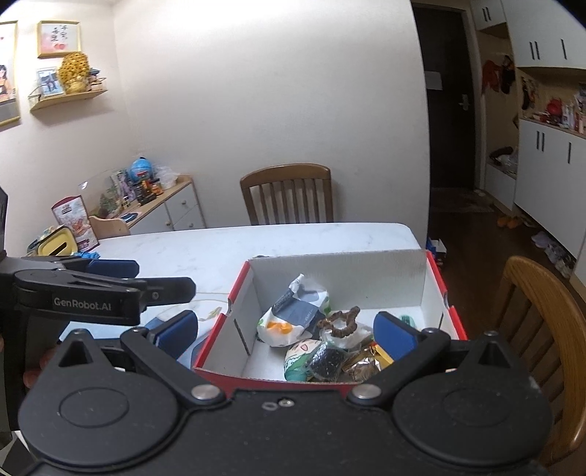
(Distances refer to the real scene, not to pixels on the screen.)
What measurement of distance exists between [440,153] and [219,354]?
9.746 ft

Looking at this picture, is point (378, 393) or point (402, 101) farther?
point (402, 101)

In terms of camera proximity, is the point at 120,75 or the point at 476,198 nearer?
the point at 120,75

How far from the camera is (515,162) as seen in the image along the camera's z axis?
1.748m

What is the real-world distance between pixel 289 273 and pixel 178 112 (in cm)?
128.9

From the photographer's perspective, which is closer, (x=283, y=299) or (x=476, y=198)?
(x=283, y=299)

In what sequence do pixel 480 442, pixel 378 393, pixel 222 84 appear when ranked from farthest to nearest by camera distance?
pixel 222 84
pixel 378 393
pixel 480 442

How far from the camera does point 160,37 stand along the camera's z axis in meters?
1.028

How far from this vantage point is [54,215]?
0.791 meters

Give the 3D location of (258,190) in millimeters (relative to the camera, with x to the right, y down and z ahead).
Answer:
(-150, -307, 1375)

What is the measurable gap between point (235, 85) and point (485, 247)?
201.8cm

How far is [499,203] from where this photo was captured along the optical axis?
211.0 centimetres

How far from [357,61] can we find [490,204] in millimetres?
2169

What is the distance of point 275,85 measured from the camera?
1.136 m

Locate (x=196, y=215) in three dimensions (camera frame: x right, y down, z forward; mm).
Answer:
(-521, -197, 1489)

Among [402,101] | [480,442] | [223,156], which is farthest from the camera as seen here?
[223,156]

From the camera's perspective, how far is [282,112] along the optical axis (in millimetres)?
1204

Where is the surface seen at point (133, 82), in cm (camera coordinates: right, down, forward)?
(-89.3, -97.5, 117.2)

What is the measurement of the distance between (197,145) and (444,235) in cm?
190.5

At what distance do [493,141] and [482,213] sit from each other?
2.767 feet

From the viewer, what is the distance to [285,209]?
4.600 feet

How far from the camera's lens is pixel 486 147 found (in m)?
2.204

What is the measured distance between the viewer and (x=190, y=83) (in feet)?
3.837
